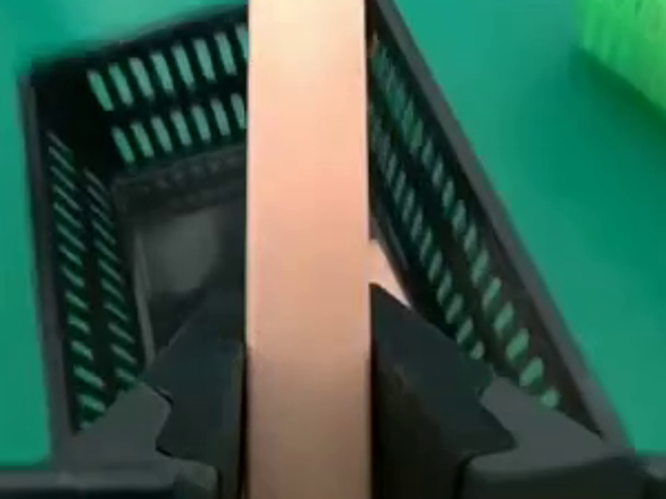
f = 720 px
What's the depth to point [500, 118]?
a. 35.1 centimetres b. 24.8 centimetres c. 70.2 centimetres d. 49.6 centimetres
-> b
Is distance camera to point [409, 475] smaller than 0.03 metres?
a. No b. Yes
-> a
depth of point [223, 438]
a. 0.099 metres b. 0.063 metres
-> b
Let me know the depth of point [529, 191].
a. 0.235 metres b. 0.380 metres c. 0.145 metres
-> a
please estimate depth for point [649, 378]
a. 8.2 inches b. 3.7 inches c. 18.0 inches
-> a
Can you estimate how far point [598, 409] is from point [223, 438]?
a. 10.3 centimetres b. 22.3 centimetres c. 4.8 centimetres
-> a
